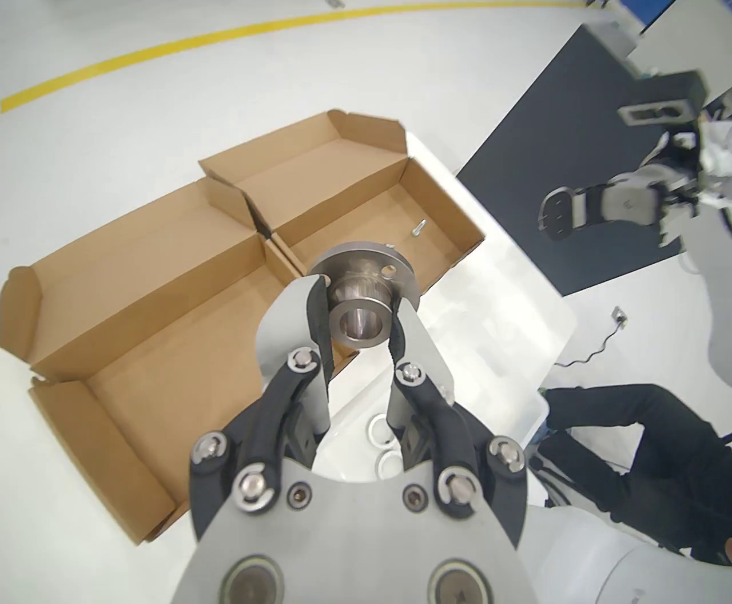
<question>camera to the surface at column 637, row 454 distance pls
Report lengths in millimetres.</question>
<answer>I'd estimate 944 mm.</answer>
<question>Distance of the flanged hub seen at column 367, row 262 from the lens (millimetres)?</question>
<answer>Maybe 121 mm.</answer>
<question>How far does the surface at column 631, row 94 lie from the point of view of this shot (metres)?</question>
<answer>0.677 m from the camera.</answer>
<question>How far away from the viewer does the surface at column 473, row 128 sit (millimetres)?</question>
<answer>I'd say 1878 mm.</answer>
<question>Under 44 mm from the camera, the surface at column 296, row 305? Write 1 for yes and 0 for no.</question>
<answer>0</answer>
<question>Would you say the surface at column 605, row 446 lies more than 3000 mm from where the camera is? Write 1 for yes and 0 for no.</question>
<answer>0</answer>
